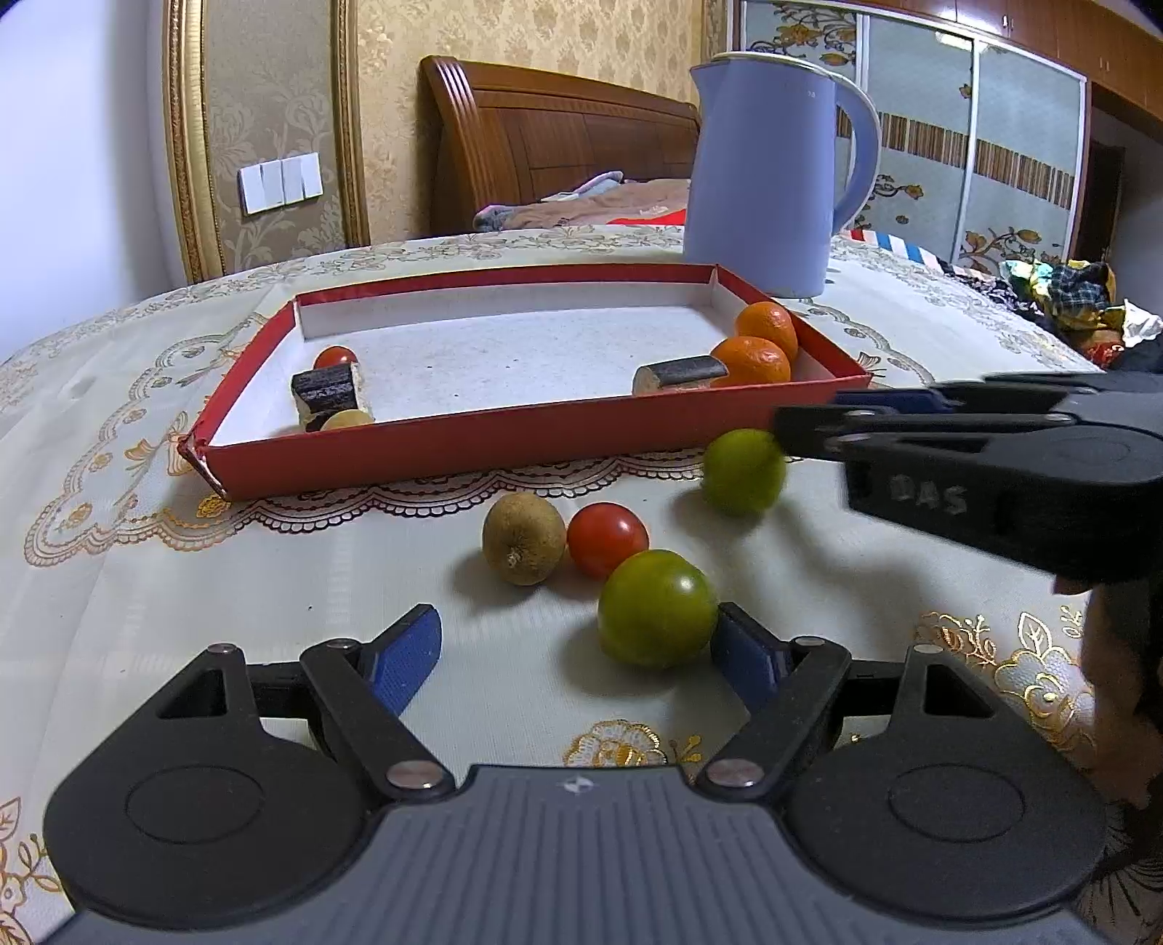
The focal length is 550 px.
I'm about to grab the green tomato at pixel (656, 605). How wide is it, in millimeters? 33 mm
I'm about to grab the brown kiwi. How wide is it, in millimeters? 27 mm
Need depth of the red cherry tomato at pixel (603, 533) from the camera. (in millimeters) 172 mm
